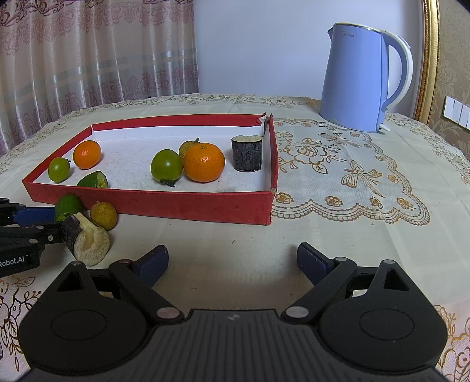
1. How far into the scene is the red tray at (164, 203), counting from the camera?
roughly 171 mm
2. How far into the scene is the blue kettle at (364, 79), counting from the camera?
roughly 328 mm
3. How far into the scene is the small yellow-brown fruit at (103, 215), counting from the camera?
roughly 164 mm
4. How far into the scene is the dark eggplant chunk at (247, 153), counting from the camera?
roughly 231 mm
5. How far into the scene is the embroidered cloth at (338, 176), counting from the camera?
roughly 239 mm
